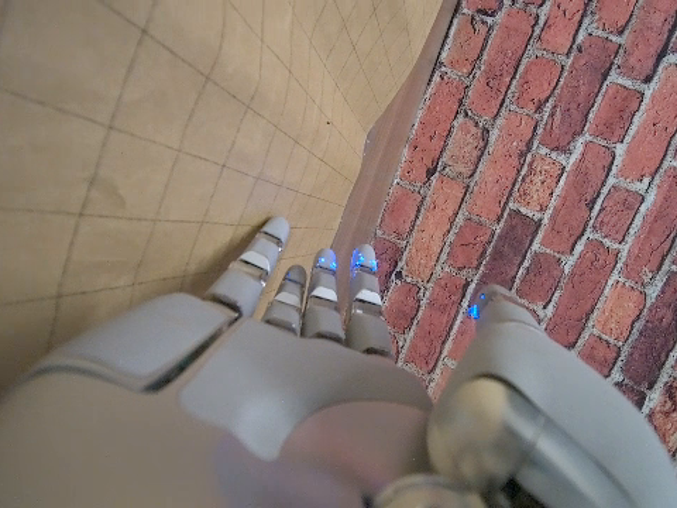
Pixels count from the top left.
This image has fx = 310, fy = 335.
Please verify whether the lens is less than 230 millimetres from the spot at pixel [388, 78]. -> No.
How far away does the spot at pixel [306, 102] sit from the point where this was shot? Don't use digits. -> One hundred eighty-nine millimetres.
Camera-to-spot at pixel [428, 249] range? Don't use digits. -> Five hundred seventy-five millimetres.
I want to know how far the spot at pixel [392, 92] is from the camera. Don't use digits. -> Three hundred thirteen millimetres.
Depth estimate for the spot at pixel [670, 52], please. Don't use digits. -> Four hundred eighty-four millimetres.
